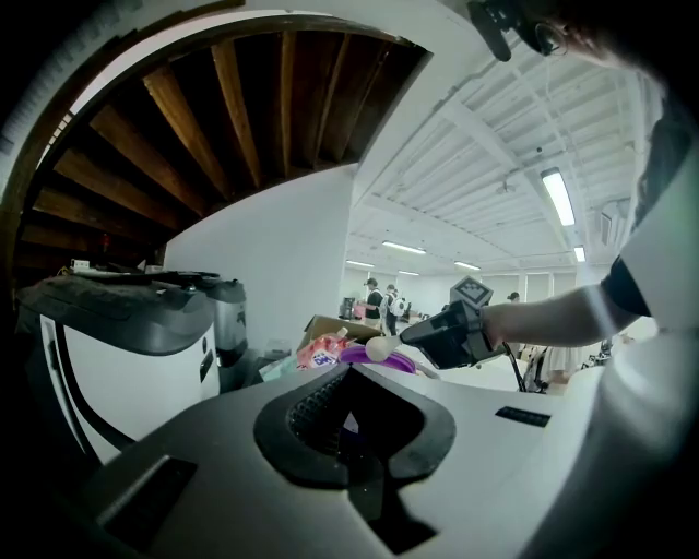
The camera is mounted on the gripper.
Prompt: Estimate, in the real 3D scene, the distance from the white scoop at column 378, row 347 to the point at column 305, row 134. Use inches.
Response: 57.3

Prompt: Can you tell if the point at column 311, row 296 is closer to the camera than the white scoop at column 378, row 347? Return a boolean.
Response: false

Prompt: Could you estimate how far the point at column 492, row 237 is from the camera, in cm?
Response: 285.9

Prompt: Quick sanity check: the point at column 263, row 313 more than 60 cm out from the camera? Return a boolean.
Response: true

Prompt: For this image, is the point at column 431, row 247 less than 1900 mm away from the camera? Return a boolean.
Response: false

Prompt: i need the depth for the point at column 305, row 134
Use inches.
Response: 38.5

